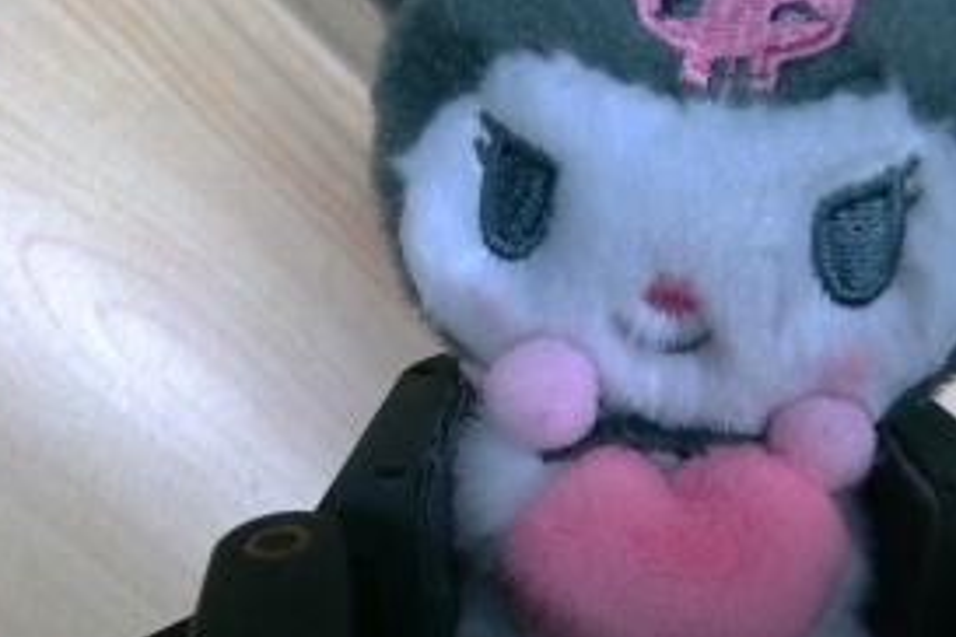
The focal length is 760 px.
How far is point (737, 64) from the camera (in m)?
0.063
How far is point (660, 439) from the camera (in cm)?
7.7
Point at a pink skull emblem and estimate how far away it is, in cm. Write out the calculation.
Location: (758, 15)
Edges: (649, 28), (842, 28)
Span in pixels = 842 - 649 = 193 px
Actual span ≈ 1.6 cm
Distance = focal length · actual span / span in pixels = 760 · 1.6 / 193 = 6.3 cm
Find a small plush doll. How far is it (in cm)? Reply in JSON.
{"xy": [723, 162], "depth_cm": 6.5}
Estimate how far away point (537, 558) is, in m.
0.071
